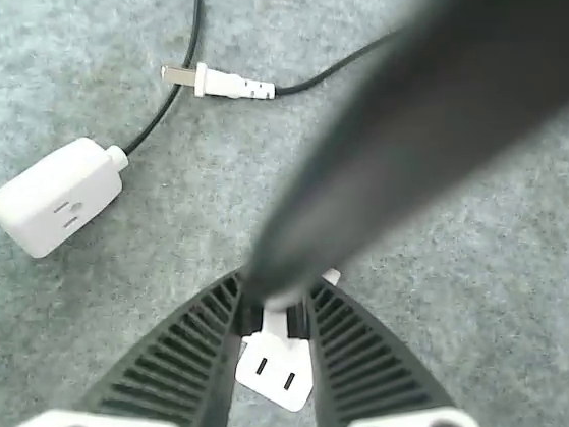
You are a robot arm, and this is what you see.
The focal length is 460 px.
What is the distance between the camera and the small socket located at (273, 370), in centimeters?
Answer:
Roughly 17.8cm.
If I'm looking through this camera, how far away is point (131, 277), in centimeters?
Answer:
Roughly 21.3cm.
Which has the larger distance to the camera, point (566, 211) or point (382, 412)?
Answer:
Point (566, 211).
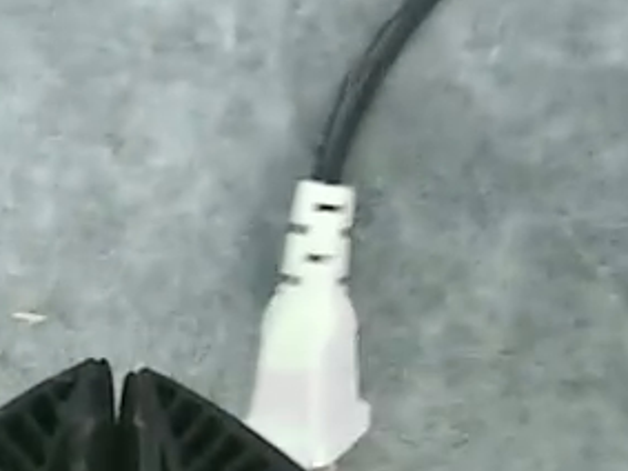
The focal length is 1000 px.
What is the distance between the camera and the white two-prong plug located at (309, 369), in centimeters?
Answer:
Roughly 15.0cm.
If I'm looking through this camera, how far away is point (409, 461), in centimeters?
Answer:
Roughly 16.8cm.
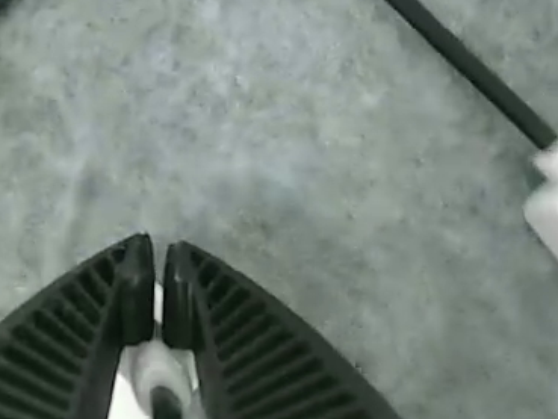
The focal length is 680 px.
What is the distance between the camera and point (339, 24), in centimeters?
Answer:
Roughly 16.3cm.
If I'm looking through this camera, how far away is point (68, 394), in centimeters?
Answer:
Roughly 9.0cm.
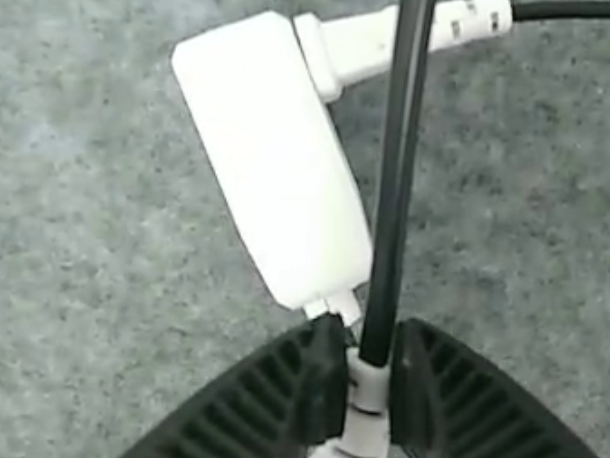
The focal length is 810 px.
What is the distance between the camera and point (172, 185), in centimeters?
Answer:
Roughly 17.2cm.
If I'm looking through this camera, how far away is point (111, 131), in centimeters?
Answer:
Roughly 17.4cm.
